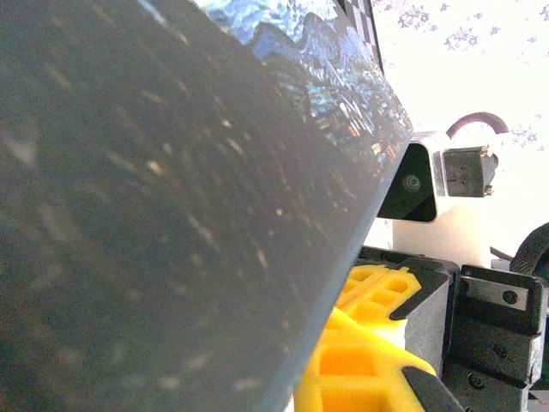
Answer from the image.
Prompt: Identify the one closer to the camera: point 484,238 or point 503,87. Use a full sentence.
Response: Point 484,238 and point 503,87 differ in depth, and the closer of them is point 484,238.

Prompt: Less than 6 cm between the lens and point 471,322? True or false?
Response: False.

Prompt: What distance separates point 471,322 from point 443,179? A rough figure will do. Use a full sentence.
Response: Point 471,322 and point 443,179 are 7 cm apart.

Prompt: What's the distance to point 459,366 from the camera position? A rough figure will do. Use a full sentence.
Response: Looking through the camera, point 459,366 is about 15 cm away.

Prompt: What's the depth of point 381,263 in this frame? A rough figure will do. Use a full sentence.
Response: The z-distance from the camera to point 381,263 is 17 cm.

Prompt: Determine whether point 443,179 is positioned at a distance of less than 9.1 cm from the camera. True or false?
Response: False.

